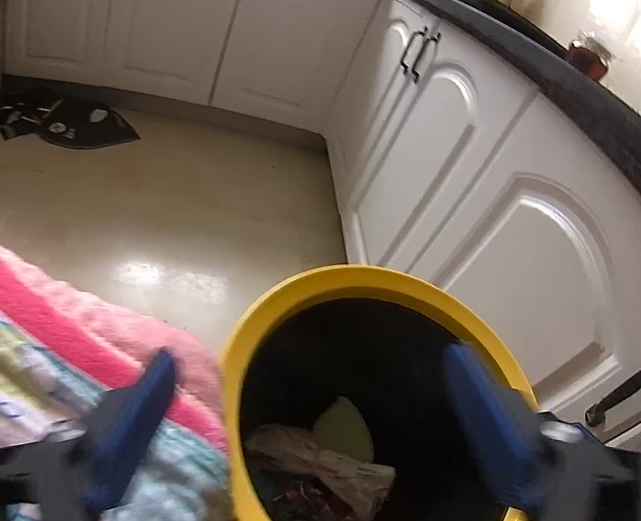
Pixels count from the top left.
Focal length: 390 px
By what amount is the crumpled paper wrapper at (328, 466) deeper than the yellow-rimmed bin at (244, 338)? Give it in cm. Reply in plain English.

From the camera, the crumpled paper wrapper at (328, 466) is more distant than the yellow-rimmed bin at (244, 338) by 12.2 cm.

What's the depth to the spot at pixel (244, 474)? Give it in cm. Reply in plain English.

From where the picture was taken, the spot at pixel (244, 474) is about 18.4 cm away.

What's nearer the camera in this picture, the spot at pixel (512, 130) or the pink towel at (55, 306)? Reply in plain English.

Out of the spot at pixel (512, 130) and the pink towel at (55, 306), closest to the camera is the pink towel at (55, 306).

The dark mat at (68, 122) closer than the spot at pixel (483, 351)? Write 1 for yes and 0 for no.

0

What distance is the spot at pixel (87, 468) from the camera at? Give it in cm. Reply in plain English.

The camera depth at the spot at pixel (87, 468) is 6.2 cm.

Could you work out the distance between the dark mat at (68, 122) and the spot at pixel (306, 33)? Give it in cm. Reply in plain English.

Taking depth into account, the dark mat at (68, 122) and the spot at pixel (306, 33) are 83.2 cm apart.

